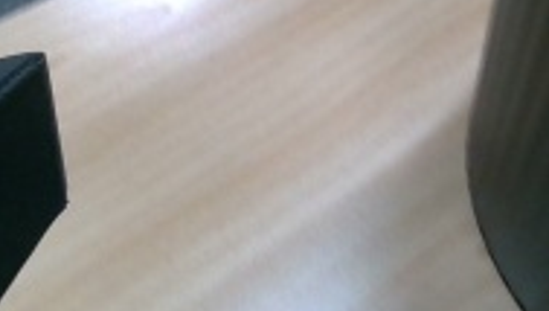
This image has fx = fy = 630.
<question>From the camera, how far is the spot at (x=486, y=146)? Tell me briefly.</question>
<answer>8.0 inches.</answer>
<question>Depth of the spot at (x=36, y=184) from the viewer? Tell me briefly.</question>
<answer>Around 3.2 inches.</answer>
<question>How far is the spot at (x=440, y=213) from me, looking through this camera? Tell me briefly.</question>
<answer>About 9.1 inches.</answer>
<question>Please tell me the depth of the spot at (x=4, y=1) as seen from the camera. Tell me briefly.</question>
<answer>Somewhere near 46.8 inches.</answer>
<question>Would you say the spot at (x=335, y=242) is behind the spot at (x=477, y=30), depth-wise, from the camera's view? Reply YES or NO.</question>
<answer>NO</answer>
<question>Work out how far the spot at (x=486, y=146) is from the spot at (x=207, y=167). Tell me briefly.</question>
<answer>Just about 4.1 inches.</answer>
